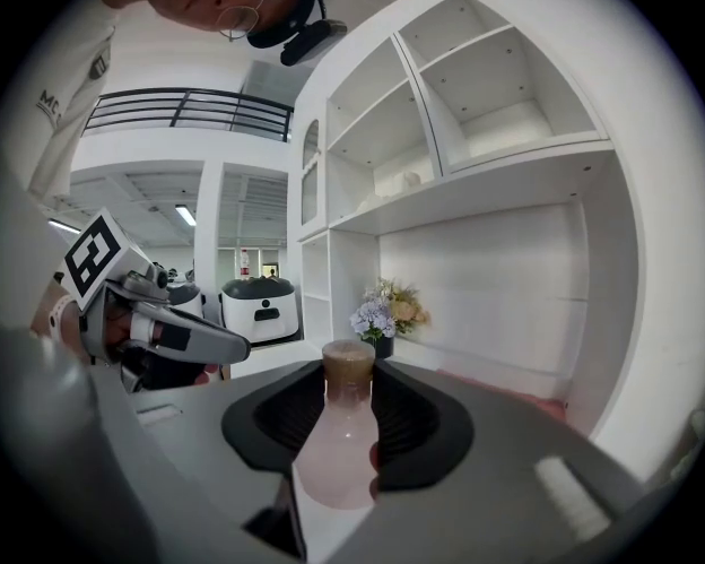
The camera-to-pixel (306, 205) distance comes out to 0.692 metres.
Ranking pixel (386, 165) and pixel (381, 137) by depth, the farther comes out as pixel (386, 165).
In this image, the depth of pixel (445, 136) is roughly 0.244 metres.
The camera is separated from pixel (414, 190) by 0.300 metres.
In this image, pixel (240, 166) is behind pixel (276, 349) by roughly 0.760 metres.
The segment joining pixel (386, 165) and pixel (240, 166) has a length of 1.806 metres.
